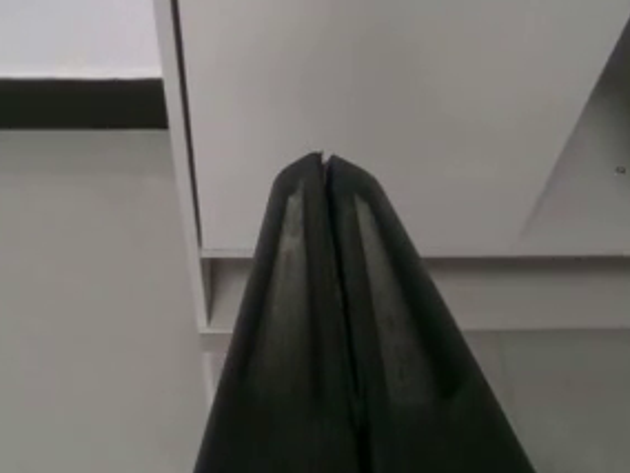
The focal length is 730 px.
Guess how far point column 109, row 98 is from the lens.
596 mm

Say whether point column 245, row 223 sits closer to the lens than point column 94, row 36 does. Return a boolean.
True

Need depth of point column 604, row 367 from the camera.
548 mm

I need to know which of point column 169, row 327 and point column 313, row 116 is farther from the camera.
Point column 169, row 327

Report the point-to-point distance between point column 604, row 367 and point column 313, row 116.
327 mm

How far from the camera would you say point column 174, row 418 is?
496 mm

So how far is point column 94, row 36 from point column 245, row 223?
245 mm

